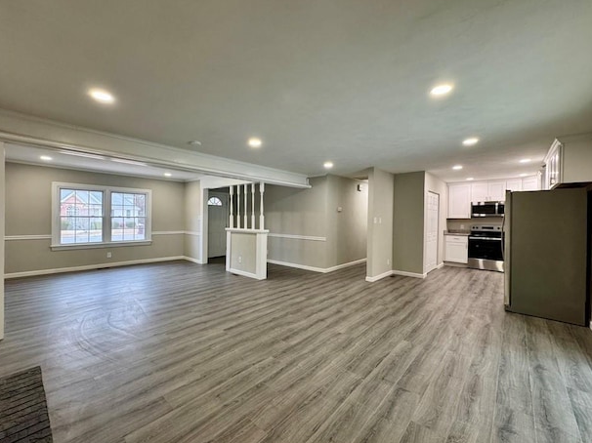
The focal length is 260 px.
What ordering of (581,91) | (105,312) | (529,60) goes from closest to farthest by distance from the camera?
(529,60), (581,91), (105,312)

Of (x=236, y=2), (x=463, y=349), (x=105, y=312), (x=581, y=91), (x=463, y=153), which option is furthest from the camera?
(x=463, y=153)

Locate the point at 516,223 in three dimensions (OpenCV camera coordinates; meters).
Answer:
(3.36, 0.03, 3.98)

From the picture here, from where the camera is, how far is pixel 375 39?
1558mm

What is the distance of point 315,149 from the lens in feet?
13.5

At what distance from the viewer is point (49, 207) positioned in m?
5.84

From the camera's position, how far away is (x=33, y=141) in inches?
113

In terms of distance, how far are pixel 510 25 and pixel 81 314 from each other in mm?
5285

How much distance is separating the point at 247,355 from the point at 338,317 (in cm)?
151

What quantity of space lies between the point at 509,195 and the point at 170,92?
15.9 feet

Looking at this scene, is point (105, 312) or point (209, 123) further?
point (105, 312)

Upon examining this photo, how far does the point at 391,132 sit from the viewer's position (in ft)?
10.8

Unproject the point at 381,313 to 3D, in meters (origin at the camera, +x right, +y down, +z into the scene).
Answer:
(1.25, 1.36, 3.81)

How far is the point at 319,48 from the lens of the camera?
64.5 inches

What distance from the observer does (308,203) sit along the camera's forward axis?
6879 mm

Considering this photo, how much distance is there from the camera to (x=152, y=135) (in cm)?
339

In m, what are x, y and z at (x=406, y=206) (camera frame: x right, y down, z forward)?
(2.69, -0.37, 6.27)

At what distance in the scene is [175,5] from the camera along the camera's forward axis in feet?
4.24

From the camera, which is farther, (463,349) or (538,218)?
(538,218)

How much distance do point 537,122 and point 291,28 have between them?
3165mm

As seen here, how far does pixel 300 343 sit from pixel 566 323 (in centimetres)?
373

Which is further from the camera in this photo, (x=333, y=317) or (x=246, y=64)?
(x=333, y=317)

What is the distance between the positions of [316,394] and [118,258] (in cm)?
703
